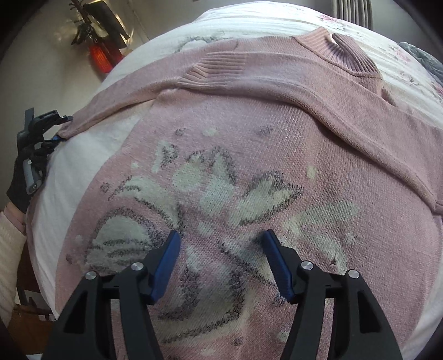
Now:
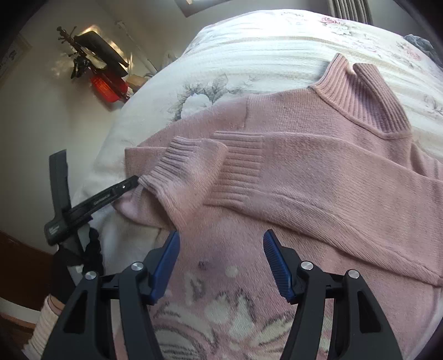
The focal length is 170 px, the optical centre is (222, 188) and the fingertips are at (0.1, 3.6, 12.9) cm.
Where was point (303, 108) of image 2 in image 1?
[282, 46]
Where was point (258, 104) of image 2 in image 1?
[246, 41]
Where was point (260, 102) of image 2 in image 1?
[248, 40]
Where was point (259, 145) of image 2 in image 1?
[244, 57]
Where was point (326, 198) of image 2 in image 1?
[300, 81]
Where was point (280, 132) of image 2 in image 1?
[262, 52]
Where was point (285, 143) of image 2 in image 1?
[266, 56]
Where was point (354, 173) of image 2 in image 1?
[325, 78]
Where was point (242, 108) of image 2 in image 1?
[233, 43]
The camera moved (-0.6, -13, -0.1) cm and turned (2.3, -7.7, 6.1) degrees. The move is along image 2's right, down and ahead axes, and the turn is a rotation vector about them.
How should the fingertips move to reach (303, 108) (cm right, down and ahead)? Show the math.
Same point in image 1: (282, 46)
Lens distortion: too large to triangulate
Estimated depth ≈ 18.6 cm
Right of the camera ≈ 10.5 cm
Down from the camera ≈ -10.4 cm
From the fingertips = (right, down, depth) - fingertips = (10.5, -10.4, 18.6) - (0.1, 3.6, 12.9) = (10.4, -14.0, 5.7) cm
If I closed now, would that point be between the fingertips? no
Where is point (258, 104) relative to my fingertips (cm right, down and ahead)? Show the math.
Same point in image 1: (246, 41)
Lens distortion: too large to triangulate
Estimated depth ≈ 21.2 cm
Right of the camera ≈ 5.0 cm
Down from the camera ≈ -11.6 cm
From the fingertips = (right, down, depth) - fingertips = (5.0, -11.6, 21.2) - (0.1, 3.6, 12.9) = (4.9, -15.2, 8.3) cm
If I closed now, would that point be between the fingertips? no
